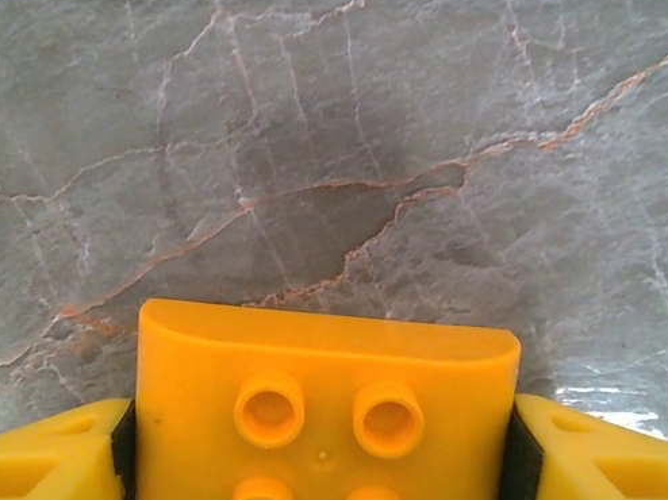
Input: Checking: how far is the orange brick at <327, 443> from the spot at pixel <438, 172>?
A: 0.3 in B: 1.0 in C: 1.8 in D: 0.6 in
Output: C
Input: Checking: how far is the spot at pixel <279, 364> from my camera right now?
A: 2.1 in B: 1.5 in C: 3.0 in
Output: C
Input: Work out how far the spot at pixel <279, 364> is from the spot at pixel <240, 100>.
A: 1.7 in B: 1.0 in
Output: A
Input: Find the distance between the spot at pixel <438, 172> and the camera.
A: 3.5 in B: 2.2 in
Output: A
Input: What is the distance between the camera and the orange brick at <327, 443>?
A: 0.9 in B: 3.1 in C: 0.5 in D: 1.7 in
Output: B
Input: The spot at pixel <614, 456> — depth?
A: 1.4 in B: 2.8 in
Output: B
Input: camera to the spot at pixel <187, 66> distance pls
A: 6.7 in B: 4.7 in C: 9.5 in D: 3.4 in
Output: D
Input: Estimate how far from the lens the spot at pixel <240, 100> is.
A: 7.6 in B: 3.4 in C: 5.1 in
Output: B
